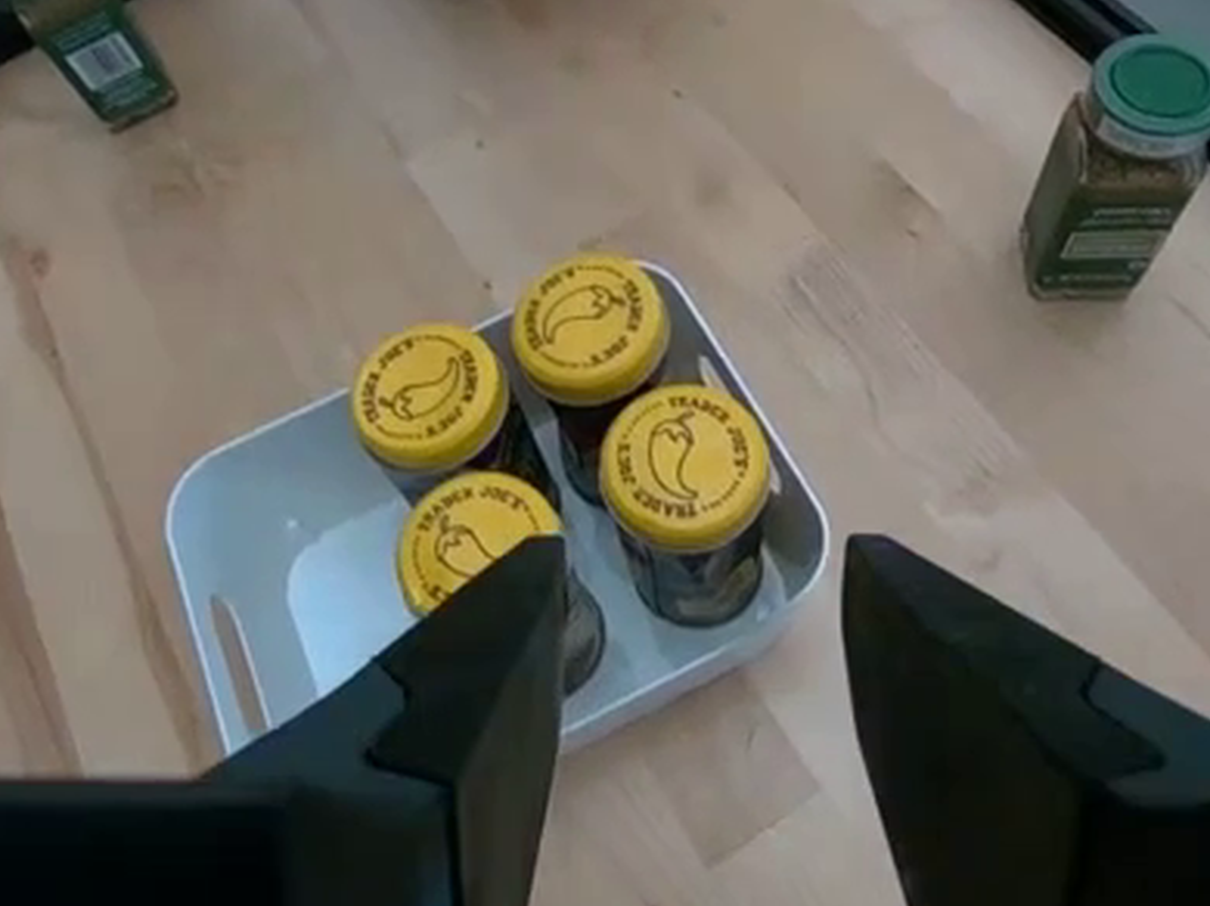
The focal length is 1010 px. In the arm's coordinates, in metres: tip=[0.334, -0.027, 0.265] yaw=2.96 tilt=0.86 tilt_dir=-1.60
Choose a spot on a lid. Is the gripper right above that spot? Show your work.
Lid: pixel (687, 442)
Where the gripper would land: (783, 819)
Offset right in the picture ≈ -0.017 m
Offset up in the picture ≈ 0.091 m
Picture right, in the arm's axes = (cos(yaw), sin(yaw)) = (cos(2.96), sin(2.96)) = (-0.984, 0.181)
Picture up, in the arm's axes = (-sin(yaw), cos(yaw)) = (-0.181, -0.984)
Move = offset right * picture right + offset up * picture up = -0.017 * (-0.984, 0.181) + 0.091 * (-0.181, -0.984) = (0.000, -0.093) m
New position = tip + move = (0.334, -0.027) + (0.000, -0.093) = (0.334, -0.120) m
Length of the move = sqrt(0.000^2 + (-0.093)^2) = 0.093 m
Lined up (within 0.02 m)? 0.093 >= 0.02, so no
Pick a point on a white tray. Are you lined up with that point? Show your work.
White tray: pixel (286, 513)
Where the gripper would land: (783, 819)
Offset right in the picture ≈ -0.181 m
Offset up in the picture ≈ 0.110 m
Picture right, in the arm's axes = (cos(yaw), sin(yaw)) = (cos(2.96), sin(2.96)) = (-0.984, 0.181)
Picture up, in the arm's axes = (-sin(yaw), cos(yaw)) = (-0.181, -0.984)
Move = offset right * picture right + offset up * picture up = -0.181 * (-0.984, 0.181) + 0.110 * (-0.181, -0.984) = (0.158, -0.141) m
New position = tip + move = (0.334, -0.027) + (0.158, -0.141) = (0.492, -0.168) m
Length of the move = sqrt(0.158^2 + (-0.141)^2) = 0.212 m
Lined up (within 0.02 m)? 0.212 >= 0.02, so no
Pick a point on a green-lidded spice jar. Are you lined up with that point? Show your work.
Green-lidded spice jar: pixel (1130, 147)
Where the gripper would land: (783, 819)
Offset right in the picture ≈ 0.135 m
Offset up in the picture ≈ 0.199 m
Picture right, in the arm's axes = (cos(yaw), sin(yaw)) = (cos(2.96), sin(2.96)) = (-0.984, 0.181)
Picture up, in the arm's axes = (-sin(yaw), cos(yaw)) = (-0.181, -0.984)
Move = offset right * picture right + offset up * picture up = 0.135 * (-0.984, 0.181) + 0.199 * (-0.181, -0.984) = (-0.169, -0.171) m
New position = tip + move = (0.334, -0.027) + (-0.169, -0.171) = (0.165, -0.198) m
Length of the move = sqrt((-0.169)^2 + (-0.171)^2) = 0.240 m
Lined up (within 0.02 m)? 0.240 >= 0.02, so no
